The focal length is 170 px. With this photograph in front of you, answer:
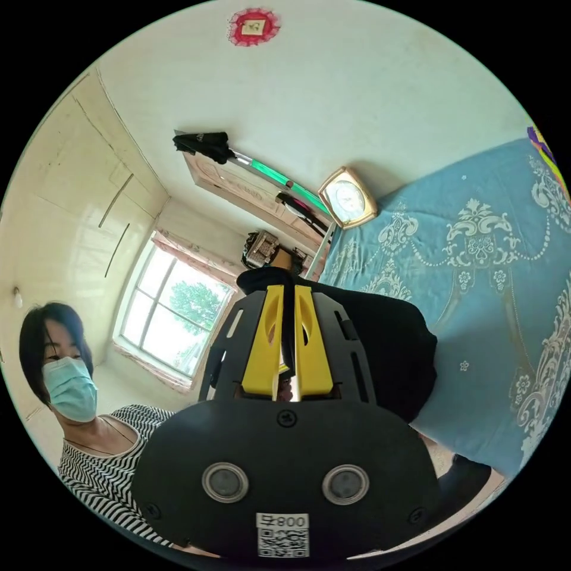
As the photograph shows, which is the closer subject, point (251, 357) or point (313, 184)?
point (251, 357)

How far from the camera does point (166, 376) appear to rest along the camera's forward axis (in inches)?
107.82

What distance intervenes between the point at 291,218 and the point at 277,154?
845 mm

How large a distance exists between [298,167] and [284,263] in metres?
1.56

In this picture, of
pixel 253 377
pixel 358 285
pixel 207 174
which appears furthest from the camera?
pixel 207 174

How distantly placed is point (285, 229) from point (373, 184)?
135.9 centimetres

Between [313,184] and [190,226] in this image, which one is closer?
[313,184]

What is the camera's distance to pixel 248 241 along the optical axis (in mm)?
2275

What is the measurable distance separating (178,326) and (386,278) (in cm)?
358.0

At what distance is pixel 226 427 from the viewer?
0.132 feet

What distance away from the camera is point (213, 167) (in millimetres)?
1299

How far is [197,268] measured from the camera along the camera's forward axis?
2769mm

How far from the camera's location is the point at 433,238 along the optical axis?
412 mm

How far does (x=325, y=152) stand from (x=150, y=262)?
11.817 feet

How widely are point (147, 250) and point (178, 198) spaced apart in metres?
1.21

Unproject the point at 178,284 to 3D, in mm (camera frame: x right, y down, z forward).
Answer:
(-2170, -136, 2894)

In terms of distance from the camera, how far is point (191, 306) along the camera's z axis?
2.97m

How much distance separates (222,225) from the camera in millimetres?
2856

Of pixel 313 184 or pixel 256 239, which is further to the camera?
pixel 256 239

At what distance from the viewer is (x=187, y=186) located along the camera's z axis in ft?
6.63

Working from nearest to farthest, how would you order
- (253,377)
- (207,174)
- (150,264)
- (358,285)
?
(253,377) → (358,285) → (207,174) → (150,264)

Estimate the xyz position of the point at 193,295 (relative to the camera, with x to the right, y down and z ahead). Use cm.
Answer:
(-186.1, 8.6, 297.6)

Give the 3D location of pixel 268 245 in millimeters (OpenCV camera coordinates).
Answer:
(-263, -617, 2236)
